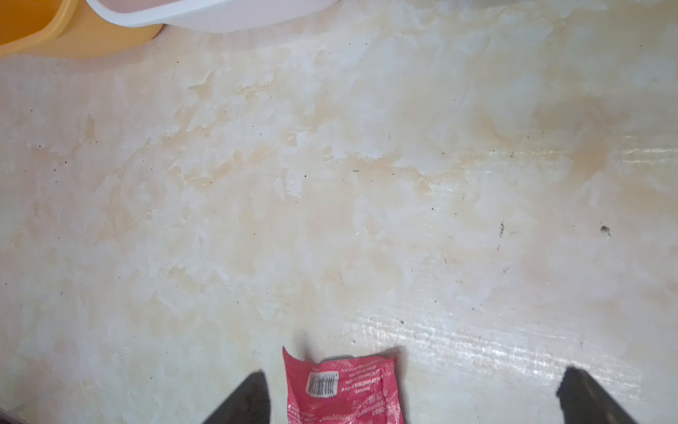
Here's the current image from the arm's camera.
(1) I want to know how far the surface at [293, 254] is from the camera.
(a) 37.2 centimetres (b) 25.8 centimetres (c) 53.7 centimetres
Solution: (b)
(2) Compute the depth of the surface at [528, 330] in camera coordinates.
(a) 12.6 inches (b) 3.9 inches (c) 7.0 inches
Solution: (c)
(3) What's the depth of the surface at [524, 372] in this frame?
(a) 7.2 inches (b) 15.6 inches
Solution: (a)
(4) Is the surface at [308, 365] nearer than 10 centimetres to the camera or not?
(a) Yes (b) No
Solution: (b)
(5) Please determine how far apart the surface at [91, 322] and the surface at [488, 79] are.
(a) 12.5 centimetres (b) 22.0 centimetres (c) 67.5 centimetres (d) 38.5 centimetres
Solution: (d)
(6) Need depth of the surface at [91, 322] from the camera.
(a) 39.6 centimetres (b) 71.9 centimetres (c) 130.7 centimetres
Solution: (a)
